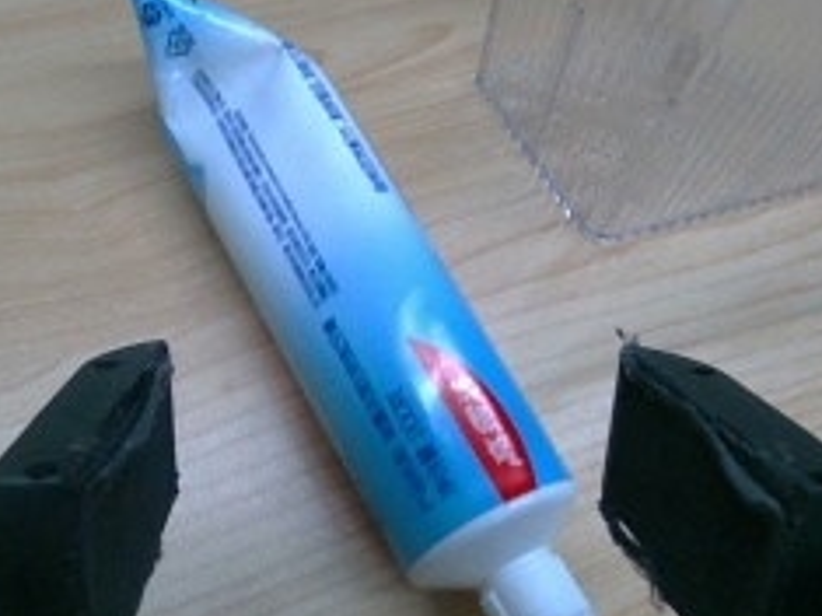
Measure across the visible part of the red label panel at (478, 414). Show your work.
Real span ≈ 3.3 cm
Opposite edges: (438, 347), (527, 493)
Span in the image = √((527 − 438)² + (493 − 347)²) = 171 px
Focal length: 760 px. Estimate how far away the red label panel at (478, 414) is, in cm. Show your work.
Depth = focal length × real span ÷ span in the image = 760 × 3.3 ÷ 171 = 14.7 cm
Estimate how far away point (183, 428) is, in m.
0.180
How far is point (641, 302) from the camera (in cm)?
21.0
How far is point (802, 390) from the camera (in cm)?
19.8
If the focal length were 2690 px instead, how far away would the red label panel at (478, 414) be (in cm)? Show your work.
Depth = focal length × real span ÷ span in the image = 2690 × 3.3 ÷ 171 = 51.9 cm
